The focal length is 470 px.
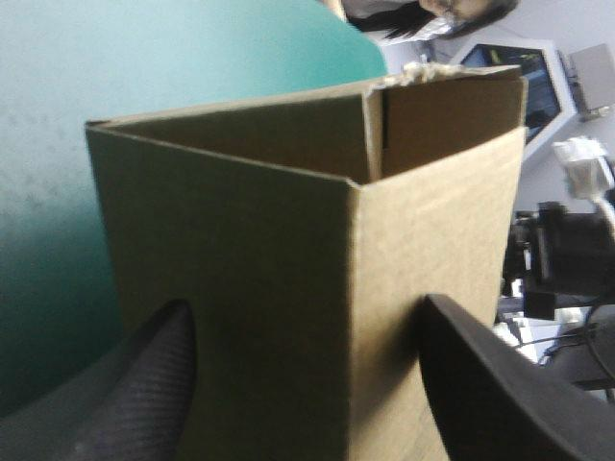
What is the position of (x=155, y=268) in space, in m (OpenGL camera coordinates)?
(-0.043, -0.018, -0.139)

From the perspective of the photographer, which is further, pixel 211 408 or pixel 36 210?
pixel 36 210

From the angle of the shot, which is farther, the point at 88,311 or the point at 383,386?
the point at 88,311

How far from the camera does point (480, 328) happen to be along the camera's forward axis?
9.7 centimetres

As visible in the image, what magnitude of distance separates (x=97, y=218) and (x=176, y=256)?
0.211 metres

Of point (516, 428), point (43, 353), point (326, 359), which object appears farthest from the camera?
point (43, 353)

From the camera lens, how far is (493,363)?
0.084 m

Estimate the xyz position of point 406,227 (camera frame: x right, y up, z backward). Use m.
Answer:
(0.022, -0.004, -0.103)

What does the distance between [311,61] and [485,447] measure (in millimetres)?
614

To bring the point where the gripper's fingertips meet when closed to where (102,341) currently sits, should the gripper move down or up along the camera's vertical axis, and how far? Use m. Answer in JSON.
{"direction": "down", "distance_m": 0.052}

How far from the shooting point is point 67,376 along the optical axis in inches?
10.78

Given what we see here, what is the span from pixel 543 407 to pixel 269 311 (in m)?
0.057

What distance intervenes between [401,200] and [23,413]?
73mm

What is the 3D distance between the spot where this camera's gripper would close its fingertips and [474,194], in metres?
0.061

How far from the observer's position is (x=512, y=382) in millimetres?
78

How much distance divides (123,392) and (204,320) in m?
0.050

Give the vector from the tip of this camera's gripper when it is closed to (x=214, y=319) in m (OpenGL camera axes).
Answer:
(-0.024, 0.002, -0.003)

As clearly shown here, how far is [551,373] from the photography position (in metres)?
0.082

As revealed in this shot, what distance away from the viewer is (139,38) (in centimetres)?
39.2

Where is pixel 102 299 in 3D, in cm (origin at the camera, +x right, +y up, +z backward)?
(-12.7, -5.9, -30.3)

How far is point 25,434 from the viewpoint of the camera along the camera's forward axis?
2.51 inches

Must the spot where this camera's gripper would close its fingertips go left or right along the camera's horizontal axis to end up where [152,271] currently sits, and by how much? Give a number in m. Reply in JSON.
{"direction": "left", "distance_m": 0.046}

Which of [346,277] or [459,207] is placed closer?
[346,277]

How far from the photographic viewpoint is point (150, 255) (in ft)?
0.455

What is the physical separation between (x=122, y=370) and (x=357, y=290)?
0.145ft

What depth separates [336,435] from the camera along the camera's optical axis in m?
0.103

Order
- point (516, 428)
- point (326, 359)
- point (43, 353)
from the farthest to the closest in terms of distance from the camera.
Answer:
1. point (43, 353)
2. point (326, 359)
3. point (516, 428)
